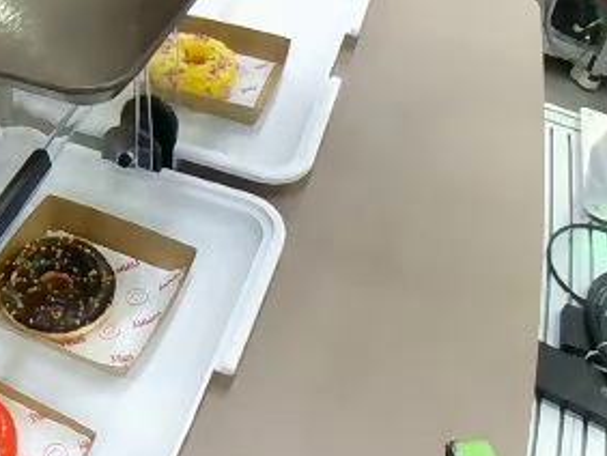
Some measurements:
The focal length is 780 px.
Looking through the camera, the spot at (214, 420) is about 0.568 meters away.
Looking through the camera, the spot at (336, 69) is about 0.876 meters away.
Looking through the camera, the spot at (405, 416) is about 0.604 meters away.
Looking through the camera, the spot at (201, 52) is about 0.806 meters away.
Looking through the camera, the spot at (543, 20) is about 2.680 meters away.
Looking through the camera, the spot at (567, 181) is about 1.071 meters away.
